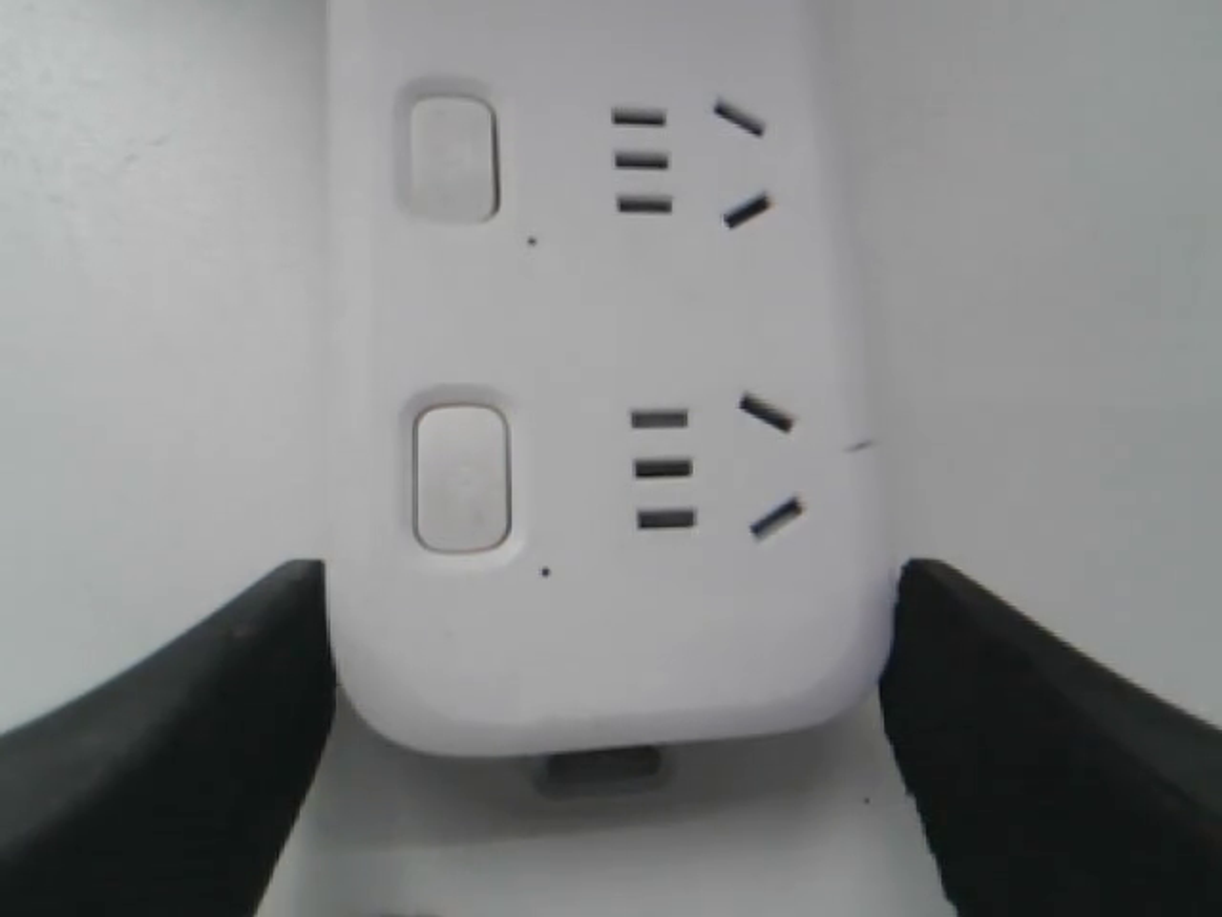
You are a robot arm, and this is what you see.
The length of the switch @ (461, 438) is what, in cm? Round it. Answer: Somewhere around 2 cm.
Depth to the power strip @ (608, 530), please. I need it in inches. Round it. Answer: I'd say 4 in.
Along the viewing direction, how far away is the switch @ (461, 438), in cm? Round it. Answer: Depth: 11 cm.
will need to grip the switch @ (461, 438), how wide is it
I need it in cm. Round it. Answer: It measures about 1 cm.
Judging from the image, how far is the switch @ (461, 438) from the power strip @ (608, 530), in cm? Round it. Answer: Around 2 cm.
